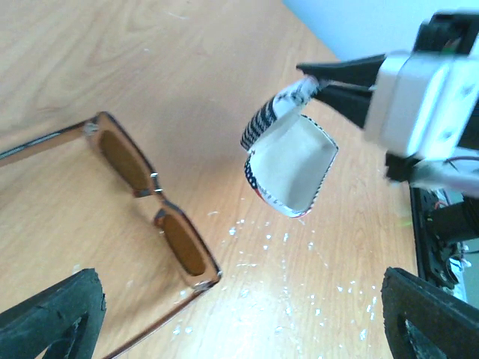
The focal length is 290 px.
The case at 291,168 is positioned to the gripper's right.
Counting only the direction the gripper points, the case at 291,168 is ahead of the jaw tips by 12.9 centimeters.
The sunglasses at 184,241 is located 12.2 centimeters from the end effector's fingertips.
